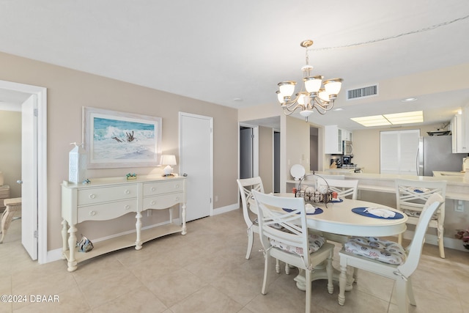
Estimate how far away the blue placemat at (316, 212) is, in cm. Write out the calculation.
Edges: (283, 210), (322, 209)
Actual span ≈ 36.5 cm
Span in the image = √((322 - 283)² + (210 - 209)²) = 39 px
Focal length ≈ 210 px
Distance from the camera = focal length × actual span / span in the image = 210 × 36.5 / 39 = 196.5 cm
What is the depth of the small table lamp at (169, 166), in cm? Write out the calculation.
Edges: (168, 154), (168, 175)
Actual span ≈ 34.3 cm
Span in the image = 175 - 154 = 21 px
Distance from the camera = focal length × actual span / span in the image = 210 × 34.3 / 21 = 343.0 cm
